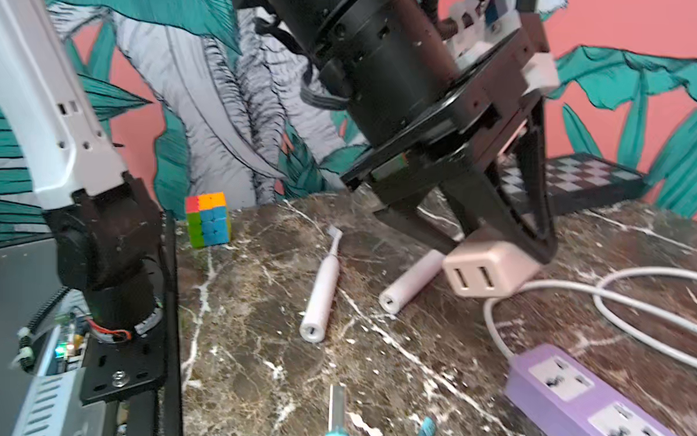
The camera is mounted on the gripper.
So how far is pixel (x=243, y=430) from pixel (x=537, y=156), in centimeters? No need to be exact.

Straight line: 27 cm.

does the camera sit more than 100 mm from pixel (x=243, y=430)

yes

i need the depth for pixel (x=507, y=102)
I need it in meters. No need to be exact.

It's 0.17 m away.

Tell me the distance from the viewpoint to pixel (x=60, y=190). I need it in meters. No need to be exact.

I'd say 0.30 m.

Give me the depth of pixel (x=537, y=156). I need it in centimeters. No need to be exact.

It's about 20 cm away.

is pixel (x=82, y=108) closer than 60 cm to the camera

yes

